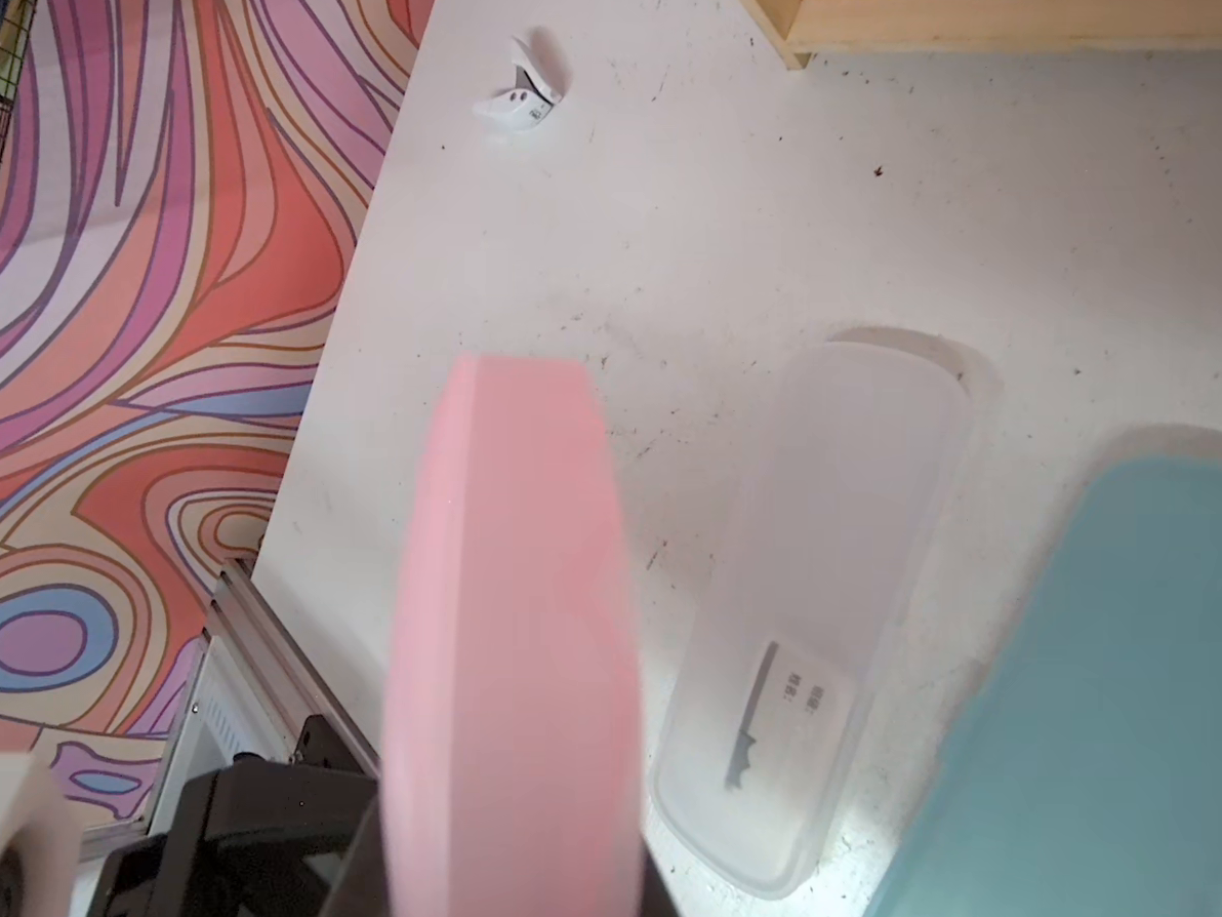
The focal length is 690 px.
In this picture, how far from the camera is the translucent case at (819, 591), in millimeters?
296 millimeters
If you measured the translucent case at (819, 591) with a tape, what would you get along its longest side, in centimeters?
22 centimeters
